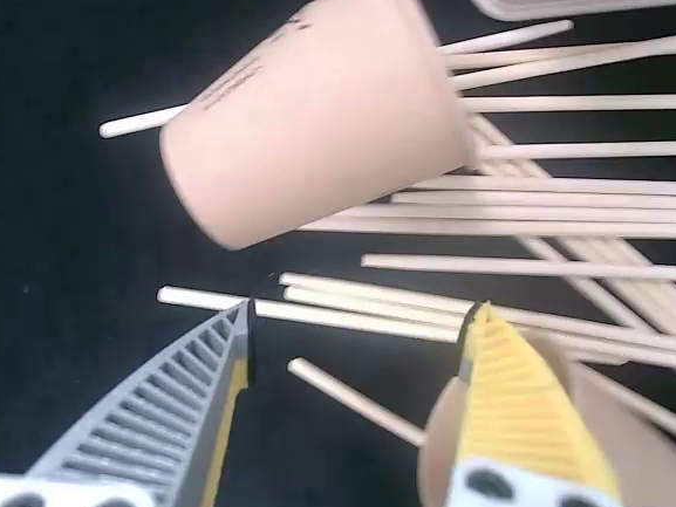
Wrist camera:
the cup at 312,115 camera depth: 16 centimeters.
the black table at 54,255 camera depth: 22 centimeters.
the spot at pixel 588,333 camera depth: 22 centimeters.
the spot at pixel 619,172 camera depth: 22 centimeters.
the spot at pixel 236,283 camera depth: 22 centimeters.
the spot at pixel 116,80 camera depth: 22 centimeters.
